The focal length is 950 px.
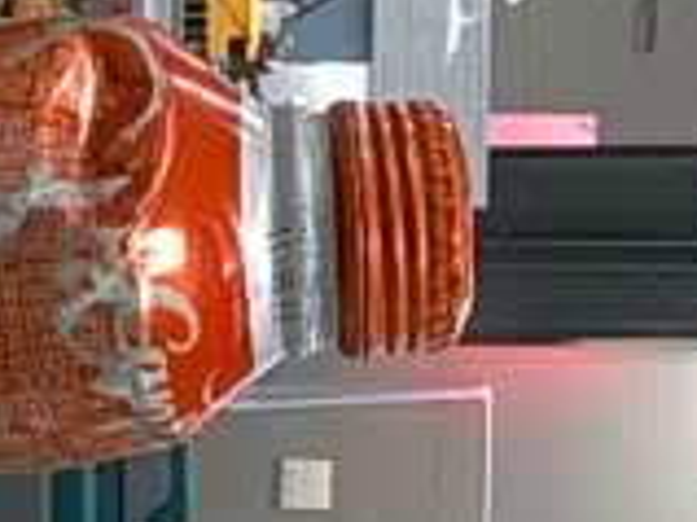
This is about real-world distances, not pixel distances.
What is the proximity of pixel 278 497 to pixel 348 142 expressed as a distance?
2.296 metres

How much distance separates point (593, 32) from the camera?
4.890 metres

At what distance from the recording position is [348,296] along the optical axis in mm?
143

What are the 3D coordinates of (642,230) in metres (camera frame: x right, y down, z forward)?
(0.483, -0.051, 1.605)

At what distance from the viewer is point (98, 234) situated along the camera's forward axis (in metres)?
0.118

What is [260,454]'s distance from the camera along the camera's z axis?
2344mm

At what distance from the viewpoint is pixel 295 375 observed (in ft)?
7.634

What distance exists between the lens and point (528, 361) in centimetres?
236.8

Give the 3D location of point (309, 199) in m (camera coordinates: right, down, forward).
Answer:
(-0.006, -0.009, 0.141)

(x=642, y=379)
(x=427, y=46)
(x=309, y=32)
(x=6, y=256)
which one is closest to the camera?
(x=6, y=256)

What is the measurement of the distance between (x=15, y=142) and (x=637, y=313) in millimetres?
1675

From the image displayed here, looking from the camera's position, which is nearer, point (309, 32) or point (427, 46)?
point (427, 46)

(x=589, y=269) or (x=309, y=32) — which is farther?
(x=309, y=32)

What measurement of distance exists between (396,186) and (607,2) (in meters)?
4.918

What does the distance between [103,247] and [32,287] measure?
0.034 feet

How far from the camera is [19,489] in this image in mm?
287

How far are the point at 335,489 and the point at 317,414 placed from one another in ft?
0.627

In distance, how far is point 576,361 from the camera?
2374mm

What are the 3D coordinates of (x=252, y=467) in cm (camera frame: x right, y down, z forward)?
(-24.2, 51.1, 234.4)

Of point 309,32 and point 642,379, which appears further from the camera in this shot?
point 309,32

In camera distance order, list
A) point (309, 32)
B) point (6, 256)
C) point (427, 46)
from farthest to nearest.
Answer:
1. point (309, 32)
2. point (427, 46)
3. point (6, 256)

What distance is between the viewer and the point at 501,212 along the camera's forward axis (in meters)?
1.612

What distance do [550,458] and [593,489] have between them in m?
0.134
